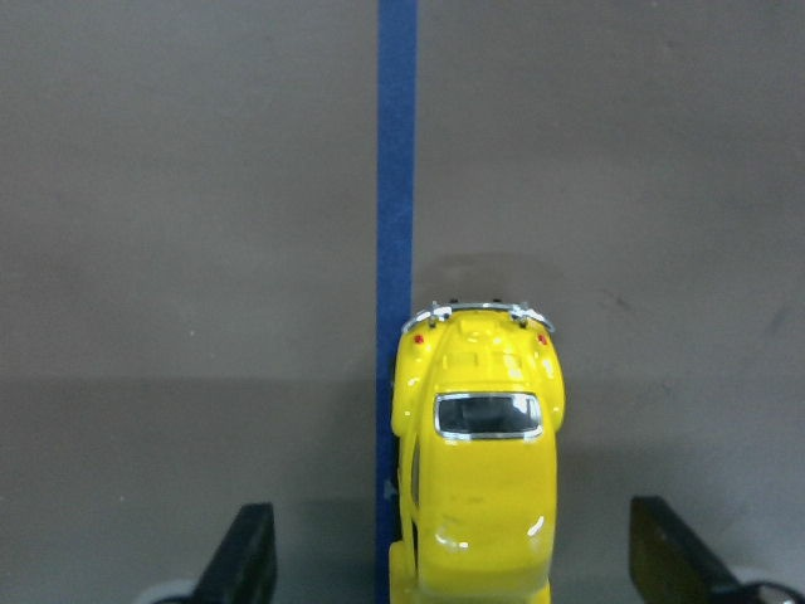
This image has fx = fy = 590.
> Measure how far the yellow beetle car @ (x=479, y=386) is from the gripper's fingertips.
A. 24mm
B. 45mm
B
